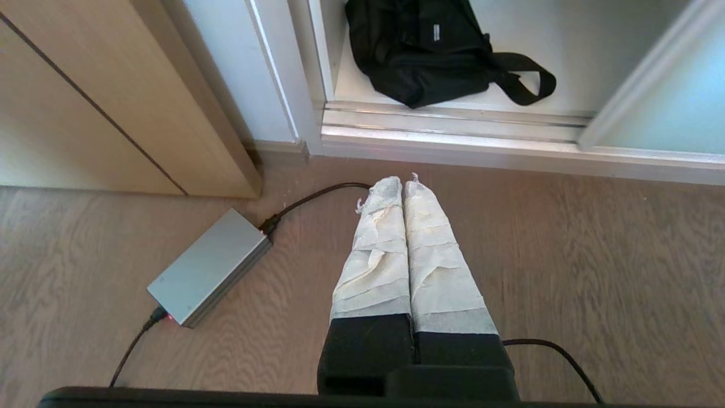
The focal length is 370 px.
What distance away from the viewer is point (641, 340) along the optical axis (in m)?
0.667

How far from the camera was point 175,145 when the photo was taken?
1.958 feet

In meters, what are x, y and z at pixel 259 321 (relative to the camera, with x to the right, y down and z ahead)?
(-0.198, 0.213, 0.700)

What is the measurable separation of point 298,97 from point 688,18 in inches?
22.47

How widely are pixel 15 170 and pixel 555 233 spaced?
43.12 inches

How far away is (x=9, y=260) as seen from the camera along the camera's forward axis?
0.773 metres

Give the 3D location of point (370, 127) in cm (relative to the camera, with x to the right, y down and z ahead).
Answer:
(1.5, -17.6, 79.2)

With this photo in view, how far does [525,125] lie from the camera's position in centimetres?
78.1

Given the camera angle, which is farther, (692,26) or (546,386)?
(546,386)

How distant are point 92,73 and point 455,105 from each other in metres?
0.648

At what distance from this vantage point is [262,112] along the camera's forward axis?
0.687 metres

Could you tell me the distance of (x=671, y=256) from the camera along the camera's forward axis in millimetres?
729

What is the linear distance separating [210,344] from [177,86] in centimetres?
46.6

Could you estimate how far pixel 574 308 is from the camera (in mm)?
694

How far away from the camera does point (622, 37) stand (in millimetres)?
869

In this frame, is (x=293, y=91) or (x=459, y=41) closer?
(x=293, y=91)

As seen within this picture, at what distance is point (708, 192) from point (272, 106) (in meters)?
0.926

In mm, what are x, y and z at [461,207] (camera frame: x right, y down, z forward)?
(208, -3, 787)

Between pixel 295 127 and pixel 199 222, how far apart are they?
0.296 metres

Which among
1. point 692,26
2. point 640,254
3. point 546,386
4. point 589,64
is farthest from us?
point 589,64

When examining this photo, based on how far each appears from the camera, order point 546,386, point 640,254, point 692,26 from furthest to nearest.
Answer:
point 640,254 > point 546,386 > point 692,26

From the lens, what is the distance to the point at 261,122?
717 millimetres
